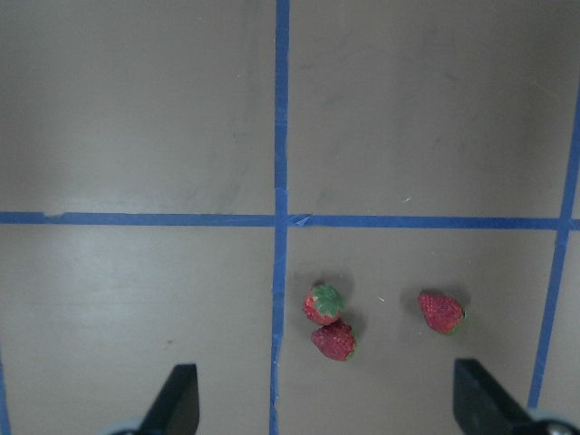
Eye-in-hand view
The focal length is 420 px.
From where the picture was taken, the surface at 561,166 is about thirty-four centimetres away.
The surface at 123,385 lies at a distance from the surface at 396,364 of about twenty-four centimetres.
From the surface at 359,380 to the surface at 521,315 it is fifteen centimetres.
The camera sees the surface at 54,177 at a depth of thirty-three centimetres.
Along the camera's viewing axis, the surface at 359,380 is thirty-eight centimetres out.
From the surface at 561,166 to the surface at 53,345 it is forty-five centimetres.
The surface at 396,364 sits thirty-seven centimetres from the camera.
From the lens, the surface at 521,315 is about thirty-seven centimetres away.
